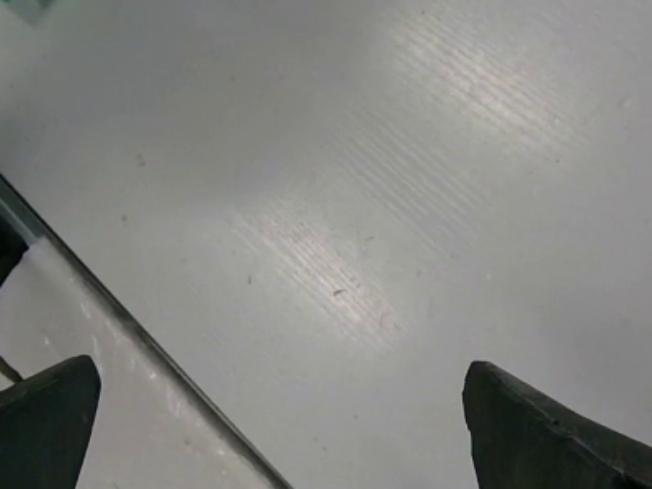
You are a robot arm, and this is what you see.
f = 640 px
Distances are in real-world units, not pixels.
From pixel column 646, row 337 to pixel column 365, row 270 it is 15 cm.
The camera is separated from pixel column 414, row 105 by 36 cm.
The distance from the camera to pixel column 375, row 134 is 37 cm.
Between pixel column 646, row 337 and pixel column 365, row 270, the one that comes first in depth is pixel column 646, row 337.
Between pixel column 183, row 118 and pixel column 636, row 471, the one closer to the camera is pixel column 636, row 471.
